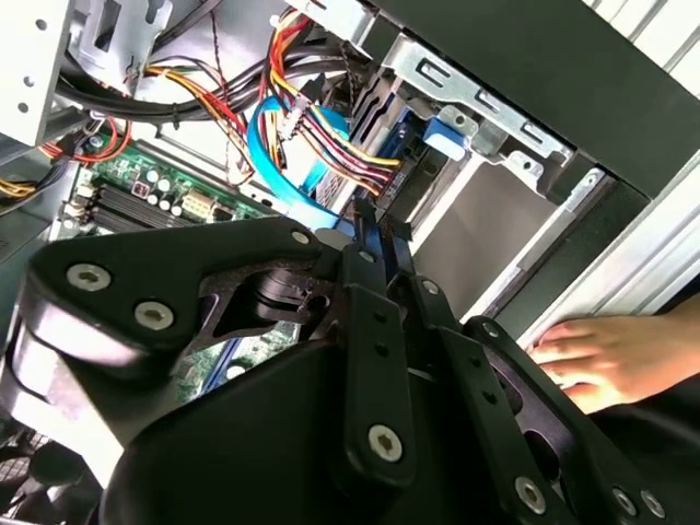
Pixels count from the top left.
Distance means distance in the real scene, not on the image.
Point (121,478) and point (59,301) are 2.7cm apart.
The distance from the camera to point (374,289) is 10.8cm.
In this image, the depth of point (102,358) is roughly 6.4cm.
